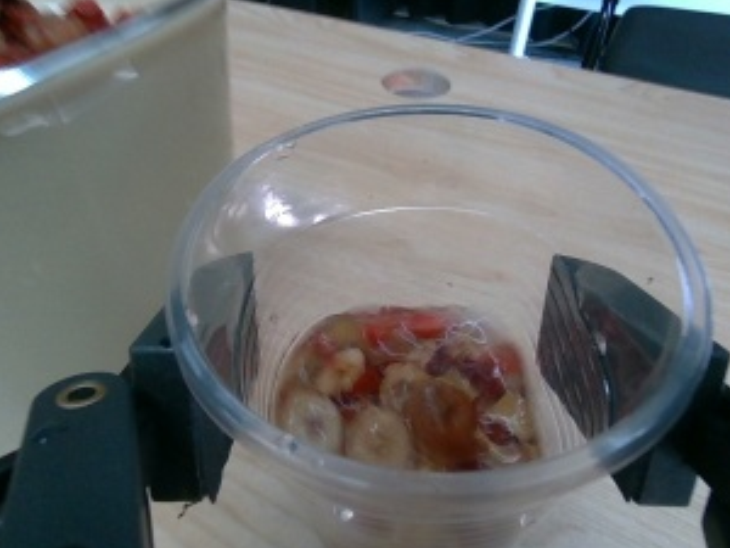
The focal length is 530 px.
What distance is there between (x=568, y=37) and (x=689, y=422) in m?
2.06

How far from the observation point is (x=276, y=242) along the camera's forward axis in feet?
0.39

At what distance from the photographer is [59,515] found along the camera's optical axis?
49mm

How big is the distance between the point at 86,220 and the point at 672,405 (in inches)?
4.24

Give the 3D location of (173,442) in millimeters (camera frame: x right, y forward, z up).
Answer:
(-27, 75, -24)

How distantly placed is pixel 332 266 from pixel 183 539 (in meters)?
0.09

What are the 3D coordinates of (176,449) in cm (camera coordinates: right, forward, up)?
(-2.7, 7.6, -2.5)

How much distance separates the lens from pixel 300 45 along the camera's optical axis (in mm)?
422

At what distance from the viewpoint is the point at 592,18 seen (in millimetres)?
1775

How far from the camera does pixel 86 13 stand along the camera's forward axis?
0.464ft

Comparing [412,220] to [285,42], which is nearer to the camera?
[412,220]

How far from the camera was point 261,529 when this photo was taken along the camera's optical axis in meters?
0.16

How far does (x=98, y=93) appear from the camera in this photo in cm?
9.5

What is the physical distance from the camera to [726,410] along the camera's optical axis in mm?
71

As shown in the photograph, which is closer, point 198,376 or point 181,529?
point 198,376

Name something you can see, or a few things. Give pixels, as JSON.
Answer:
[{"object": "clear cup", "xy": [436, 332]}]

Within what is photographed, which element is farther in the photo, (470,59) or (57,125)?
(470,59)

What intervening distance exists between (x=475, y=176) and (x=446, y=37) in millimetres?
2035
